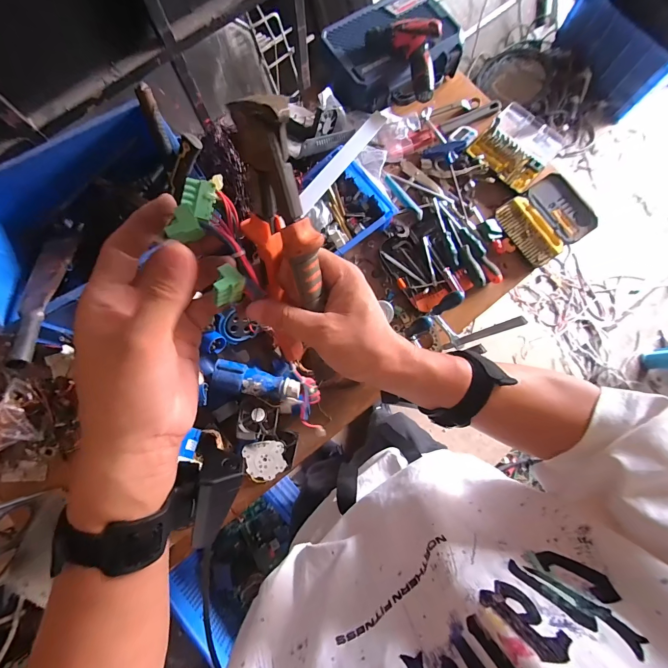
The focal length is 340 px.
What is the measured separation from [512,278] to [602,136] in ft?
6.360

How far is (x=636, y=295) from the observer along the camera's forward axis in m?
1.782

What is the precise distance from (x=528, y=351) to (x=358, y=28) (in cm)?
143.0

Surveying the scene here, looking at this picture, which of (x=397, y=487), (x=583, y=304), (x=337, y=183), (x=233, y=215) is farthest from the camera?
(x=583, y=304)

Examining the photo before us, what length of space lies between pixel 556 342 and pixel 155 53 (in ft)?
6.184

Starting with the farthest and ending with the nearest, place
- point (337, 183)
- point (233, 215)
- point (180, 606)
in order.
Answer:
point (180, 606) → point (337, 183) → point (233, 215)

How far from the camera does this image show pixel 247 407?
747mm

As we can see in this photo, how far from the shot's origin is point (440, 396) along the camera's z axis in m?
0.273

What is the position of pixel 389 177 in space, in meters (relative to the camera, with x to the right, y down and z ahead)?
(0.144, -0.406, 0.872)

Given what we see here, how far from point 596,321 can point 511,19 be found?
5.625ft

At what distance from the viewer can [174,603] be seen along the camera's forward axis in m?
1.052

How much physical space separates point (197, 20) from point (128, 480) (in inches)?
40.74

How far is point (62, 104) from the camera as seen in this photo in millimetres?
751

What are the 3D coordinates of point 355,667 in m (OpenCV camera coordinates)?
(0.015, 0.241, 0.242)

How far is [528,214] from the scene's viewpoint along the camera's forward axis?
0.897 m

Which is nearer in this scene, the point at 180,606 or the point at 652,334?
the point at 180,606

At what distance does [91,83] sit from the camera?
0.756 metres

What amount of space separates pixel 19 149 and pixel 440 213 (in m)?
0.982

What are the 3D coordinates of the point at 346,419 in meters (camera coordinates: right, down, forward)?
(0.029, 0.205, 0.803)

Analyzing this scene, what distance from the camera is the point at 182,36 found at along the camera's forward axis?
0.785 meters

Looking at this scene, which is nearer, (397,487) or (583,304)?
(397,487)

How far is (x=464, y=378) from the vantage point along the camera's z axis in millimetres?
263

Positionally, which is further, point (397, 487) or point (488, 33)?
point (488, 33)
